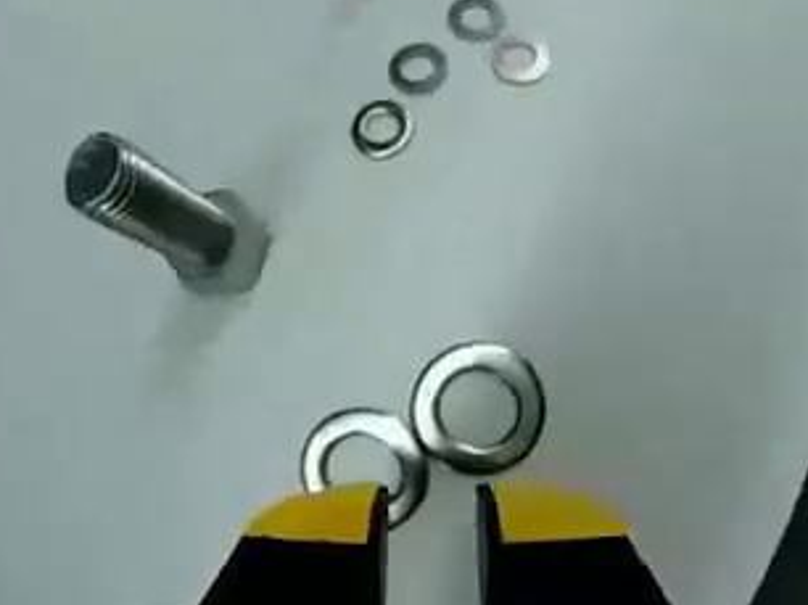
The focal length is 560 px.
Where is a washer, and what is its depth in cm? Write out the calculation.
Pixel: (479, 357)
Endpoints: (410, 406), (545, 406)
Size in pixels = 545 − 410 = 135 px
Physical size ≈ 3.8 cm
Depth = focal length × physical size / size in pixels = 560 × 3.8 / 135 = 15.8 cm
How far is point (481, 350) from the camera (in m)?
0.155
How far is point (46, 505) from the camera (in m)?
0.156
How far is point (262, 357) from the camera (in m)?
0.162
